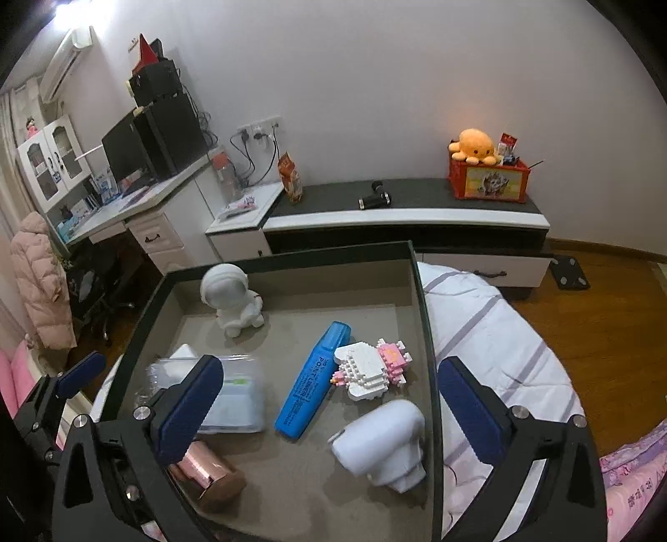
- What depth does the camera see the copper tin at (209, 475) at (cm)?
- 12.0 centimeters.
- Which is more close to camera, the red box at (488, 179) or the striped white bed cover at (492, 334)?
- The striped white bed cover.
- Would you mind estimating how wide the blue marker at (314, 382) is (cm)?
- 2.6 centimeters.
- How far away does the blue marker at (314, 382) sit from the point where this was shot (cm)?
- 18.7 centimeters.
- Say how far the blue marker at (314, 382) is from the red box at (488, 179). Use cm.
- 100.4 centimeters.
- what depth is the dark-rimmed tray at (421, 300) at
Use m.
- 0.175 meters.
